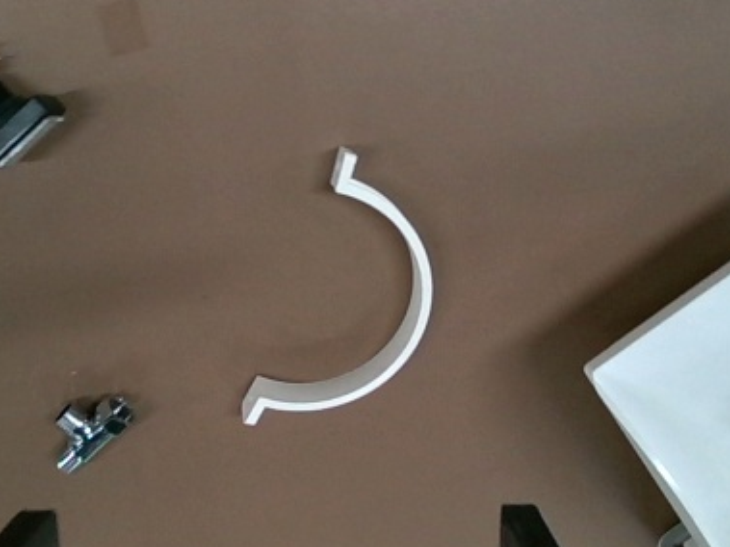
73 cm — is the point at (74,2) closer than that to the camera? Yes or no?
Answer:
Yes
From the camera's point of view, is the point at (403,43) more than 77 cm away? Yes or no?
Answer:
No
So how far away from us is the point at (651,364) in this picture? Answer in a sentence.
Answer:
The range from the camera to the point at (651,364) is 48.4 cm.
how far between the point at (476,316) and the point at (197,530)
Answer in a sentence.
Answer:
Taking depth into account, the point at (476,316) and the point at (197,530) are 25.7 cm apart.
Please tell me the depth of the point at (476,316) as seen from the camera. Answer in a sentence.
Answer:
The range from the camera to the point at (476,316) is 53.4 cm.
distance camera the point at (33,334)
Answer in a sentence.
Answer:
The range from the camera to the point at (33,334) is 47.6 cm.
